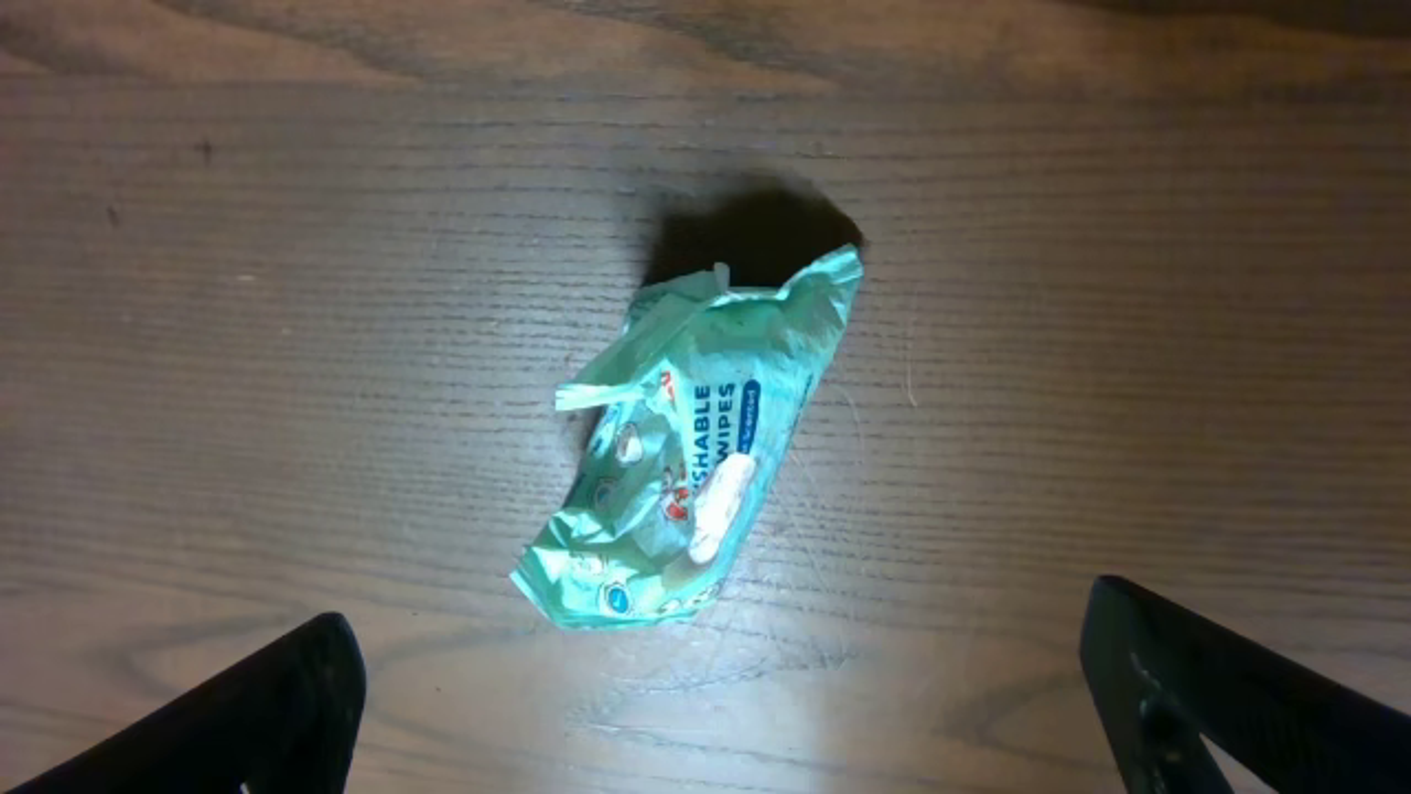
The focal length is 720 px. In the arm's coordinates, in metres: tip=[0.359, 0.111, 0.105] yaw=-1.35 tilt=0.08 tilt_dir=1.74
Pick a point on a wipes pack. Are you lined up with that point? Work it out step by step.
Wipes pack: pixel (695, 451)
Where the gripper would land: (725, 421)
Offset right in the image ≈ -0.007 m
Offset up in the image ≈ -0.007 m
Image right, in the arm's axes = (cos(yaw), sin(yaw)) = (cos(-1.35), sin(-1.35)) = (0.219, -0.976)
Image up, in the arm's axes = (-sin(yaw), cos(yaw)) = (0.976, 0.219)
Move = offset right × image right + offset up × image up = -0.007 × (0.219, -0.976) + (-0.007) × (0.976, 0.219) = (-0.008, 0.005) m
Goal = tip + move = (0.359, 0.111) + (-0.008, 0.005) = (0.351, 0.116) m
Length of the move = √((-0.008)² + 0.005²) = 0.009 m
Lined up (within 0.02 m)? 0.009 < 0.02, so yes
